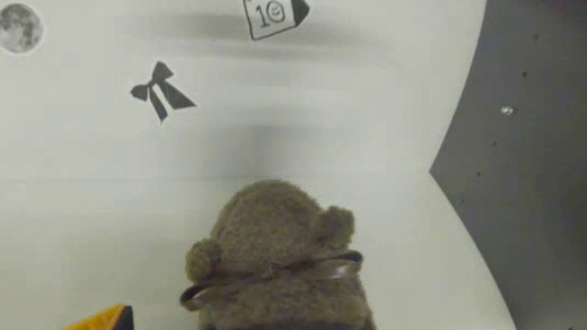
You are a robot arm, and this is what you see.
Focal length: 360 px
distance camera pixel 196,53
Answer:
About 0.209 metres.
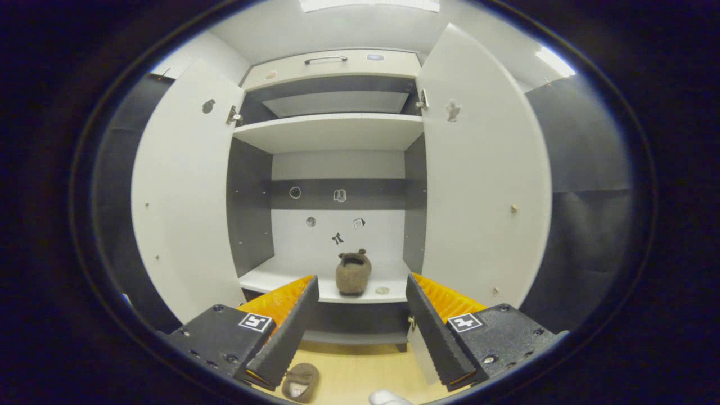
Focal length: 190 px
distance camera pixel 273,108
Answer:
About 0.499 metres.
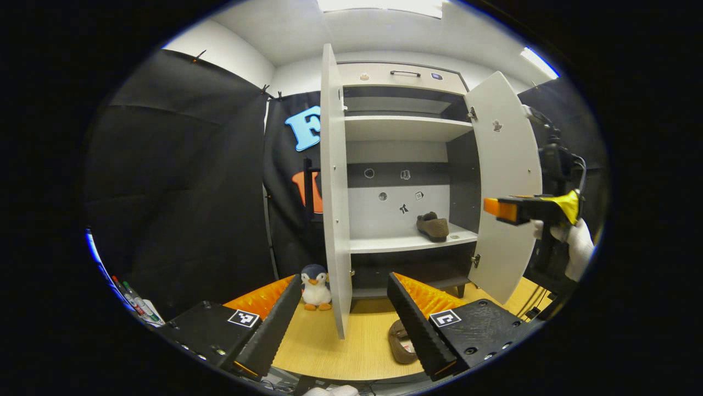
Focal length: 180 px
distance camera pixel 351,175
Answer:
About 0.764 metres.
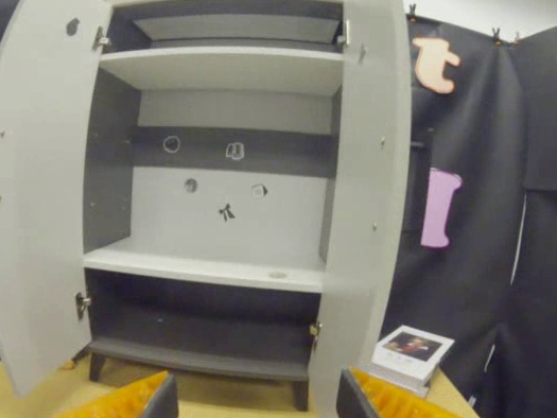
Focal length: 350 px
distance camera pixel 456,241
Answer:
About 1.084 metres.
